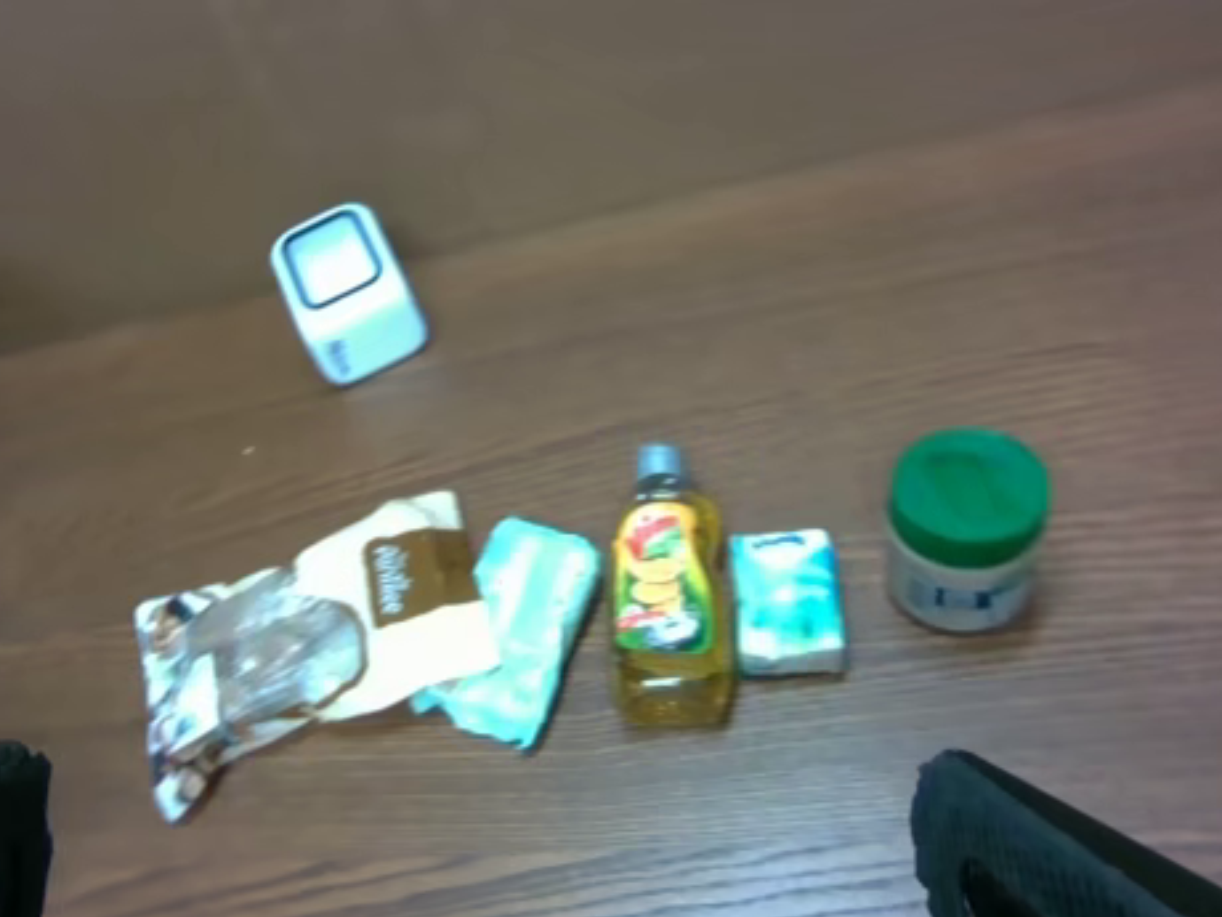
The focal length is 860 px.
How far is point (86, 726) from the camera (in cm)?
56.7
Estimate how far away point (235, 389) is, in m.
0.764
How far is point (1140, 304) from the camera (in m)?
0.522
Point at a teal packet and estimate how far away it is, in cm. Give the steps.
Position in the image: (537, 570)
Edges: (471, 732), (550, 529)
Span in the image = √((550 - 471)² + (732 - 529)²) = 218 px
Actual span ≈ 12.3 cm
Distance = focal length · actual span / span in the image = 860 · 12.3 / 218 = 48.5 cm
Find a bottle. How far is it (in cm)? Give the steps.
Position in the image: (673, 639)
Edges: (612, 584), (715, 584)
Span in the image = 715 - 612 = 103 px
Actual span ≈ 5.4 cm
Distance = focal length · actual span / span in the image = 860 · 5.4 / 103 = 45.1 cm
